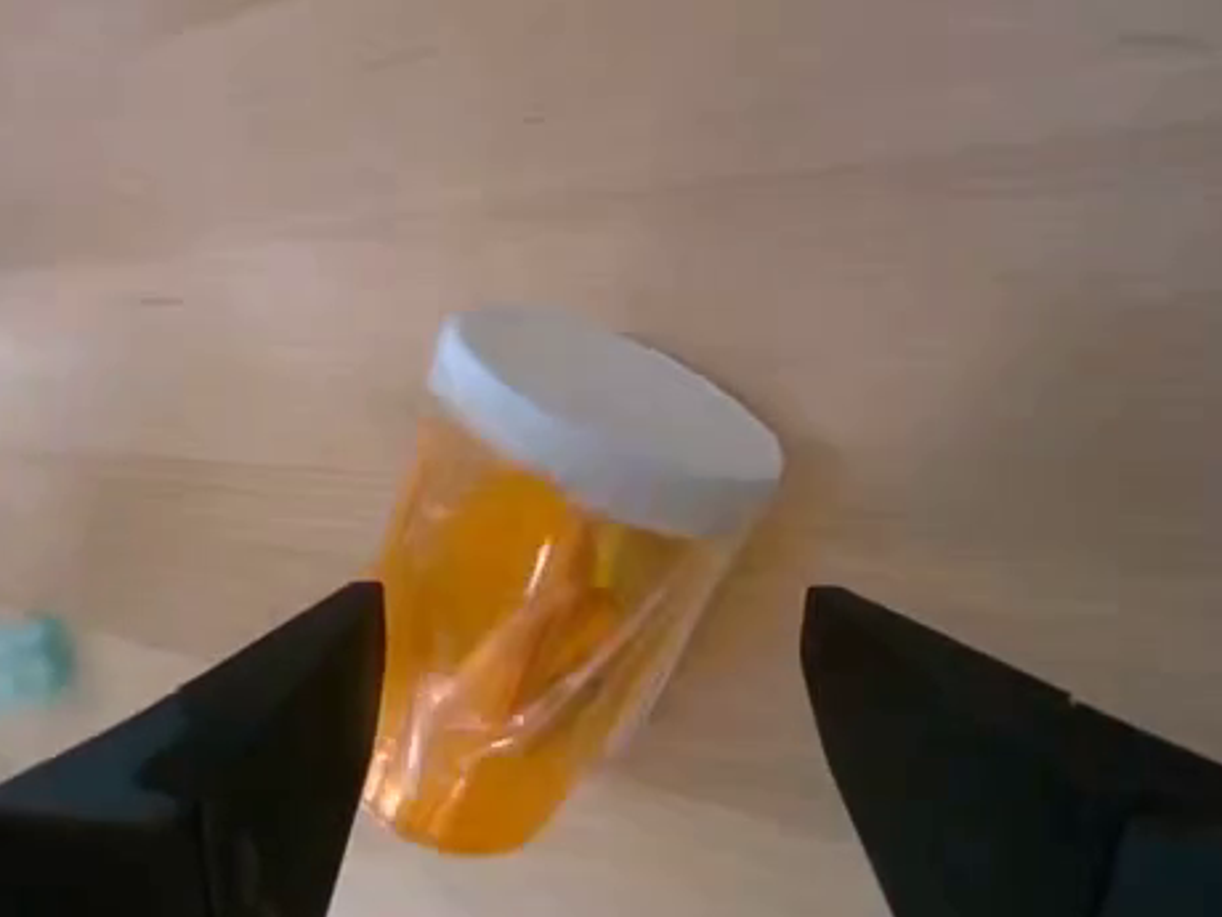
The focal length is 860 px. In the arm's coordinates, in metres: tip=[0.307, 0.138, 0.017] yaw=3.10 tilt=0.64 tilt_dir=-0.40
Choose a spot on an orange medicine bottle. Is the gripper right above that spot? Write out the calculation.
Orange medicine bottle: pixel (564, 617)
Where the gripper would land: (615, 612)
Error right in the image ~ -0.006 m
Error up in the image ~ 0.000 m
Image right, in the arm's axes = (cos(yaw), sin(yaw)) = (cos(3.10), sin(3.10)) = (-0.999, 0.042)
Image up, in the arm's axes = (-sin(yaw), cos(yaw)) = (-0.042, -0.999)
Move = error right * image right + error up * image up = -0.006 * (-0.999, 0.042) + 0.000 * (-0.042, -0.999) = (0.006, 0.000) m
Target = tip + move = (0.307, 0.138) + (0.006, 0.000) = (0.313, 0.138) m
Length of the move = sqrt(0.006**2 + 0.000**2) = 0.006 m
Lined up (within 0.02 m)? 0.006 < 0.02, so yes
